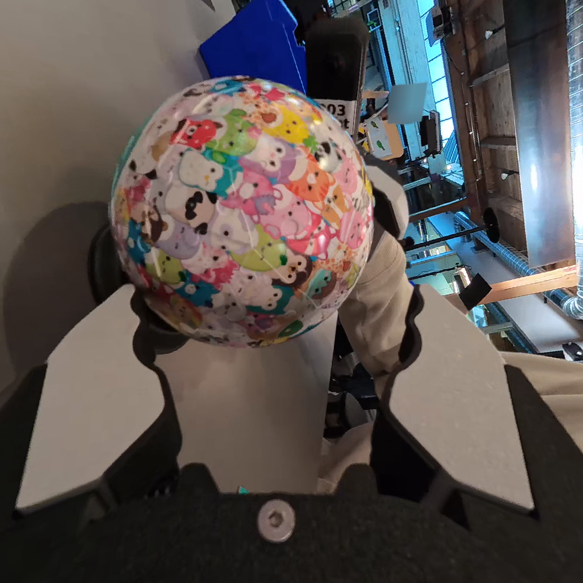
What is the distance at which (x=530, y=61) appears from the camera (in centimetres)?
335.1

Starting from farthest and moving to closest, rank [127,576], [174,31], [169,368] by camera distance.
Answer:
[174,31]
[169,368]
[127,576]

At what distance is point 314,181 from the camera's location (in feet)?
0.36

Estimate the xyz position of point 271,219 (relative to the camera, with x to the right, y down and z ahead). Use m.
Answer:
(-0.007, -0.024, 0.105)

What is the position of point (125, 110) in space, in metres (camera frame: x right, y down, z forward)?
(-0.121, -0.130, 0.227)

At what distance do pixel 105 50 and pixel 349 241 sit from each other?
238 millimetres

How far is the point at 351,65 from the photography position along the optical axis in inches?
9.48

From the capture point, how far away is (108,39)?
0.755 ft

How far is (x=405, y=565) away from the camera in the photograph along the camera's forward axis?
4.4cm

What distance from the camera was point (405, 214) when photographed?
19.4cm

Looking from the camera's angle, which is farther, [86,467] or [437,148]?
[437,148]

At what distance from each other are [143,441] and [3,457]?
0.03 meters

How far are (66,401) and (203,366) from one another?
166mm

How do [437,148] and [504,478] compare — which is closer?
[504,478]

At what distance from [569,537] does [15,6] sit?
0.29 m

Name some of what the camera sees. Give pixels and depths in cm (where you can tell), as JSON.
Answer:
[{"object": "blue bin", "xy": [254, 47], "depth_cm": 36.5}, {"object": "black ring stand", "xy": [104, 259]}, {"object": "puzzle ball", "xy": [242, 210], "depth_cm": 10.3}]

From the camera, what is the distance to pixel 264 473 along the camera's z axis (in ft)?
0.89

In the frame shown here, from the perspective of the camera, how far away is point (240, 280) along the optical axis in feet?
0.35
